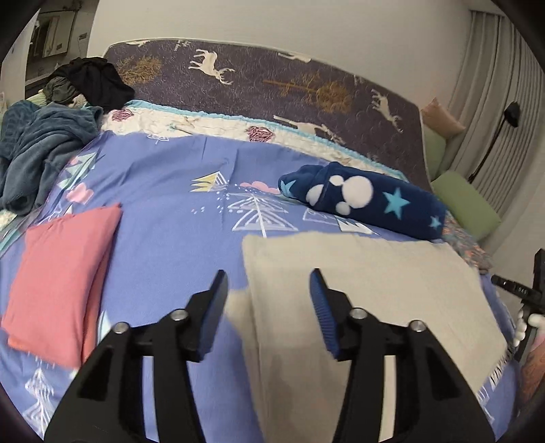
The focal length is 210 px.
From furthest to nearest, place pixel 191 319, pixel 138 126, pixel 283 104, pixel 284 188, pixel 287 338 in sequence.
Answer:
pixel 283 104
pixel 138 126
pixel 284 188
pixel 287 338
pixel 191 319

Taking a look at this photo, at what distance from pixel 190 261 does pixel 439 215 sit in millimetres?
430

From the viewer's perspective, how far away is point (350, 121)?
878 millimetres

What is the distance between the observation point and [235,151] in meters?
0.507

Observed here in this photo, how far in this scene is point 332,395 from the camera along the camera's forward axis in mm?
112

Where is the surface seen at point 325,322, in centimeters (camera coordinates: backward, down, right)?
(-8.1, 4.4, 2.4)

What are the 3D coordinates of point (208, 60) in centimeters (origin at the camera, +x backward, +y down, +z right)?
(-74.0, -75.9, -28.9)

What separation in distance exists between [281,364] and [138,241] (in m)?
0.251

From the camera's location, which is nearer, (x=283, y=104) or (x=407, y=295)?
(x=407, y=295)

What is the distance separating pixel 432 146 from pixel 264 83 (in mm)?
1155

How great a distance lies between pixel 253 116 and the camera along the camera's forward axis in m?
0.710

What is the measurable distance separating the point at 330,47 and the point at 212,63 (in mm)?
642

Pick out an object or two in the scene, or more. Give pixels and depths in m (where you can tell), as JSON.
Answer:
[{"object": "plain pale wall", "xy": [272, 24]}, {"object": "folded beige cloth", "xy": [368, 292], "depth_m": 0.203}, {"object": "blue bedsheet", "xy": [177, 190], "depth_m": 0.360}]

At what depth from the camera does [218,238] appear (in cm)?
25.1

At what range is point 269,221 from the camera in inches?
11.13

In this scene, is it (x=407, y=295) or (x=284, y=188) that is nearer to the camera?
(x=407, y=295)

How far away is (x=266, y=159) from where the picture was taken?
522 mm

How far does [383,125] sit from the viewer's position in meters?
0.926
